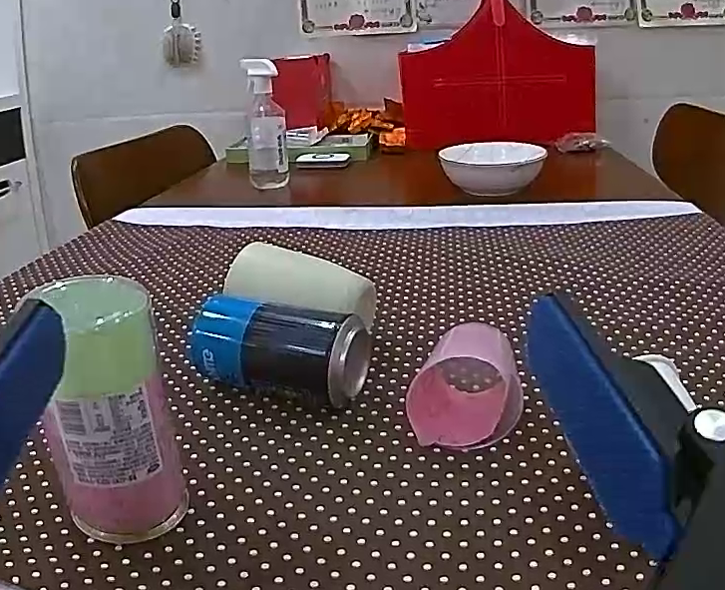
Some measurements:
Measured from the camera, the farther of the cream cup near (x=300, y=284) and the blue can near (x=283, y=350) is the cream cup.
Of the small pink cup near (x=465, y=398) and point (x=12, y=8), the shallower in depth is the small pink cup near (x=465, y=398).
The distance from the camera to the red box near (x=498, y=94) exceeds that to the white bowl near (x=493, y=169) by 13 in.
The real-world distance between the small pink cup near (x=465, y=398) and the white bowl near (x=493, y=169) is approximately 22 in.
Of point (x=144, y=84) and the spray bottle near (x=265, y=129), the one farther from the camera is point (x=144, y=84).
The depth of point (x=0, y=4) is 55 in.
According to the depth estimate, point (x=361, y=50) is 54 in from the camera.
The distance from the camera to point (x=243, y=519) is 13 in.
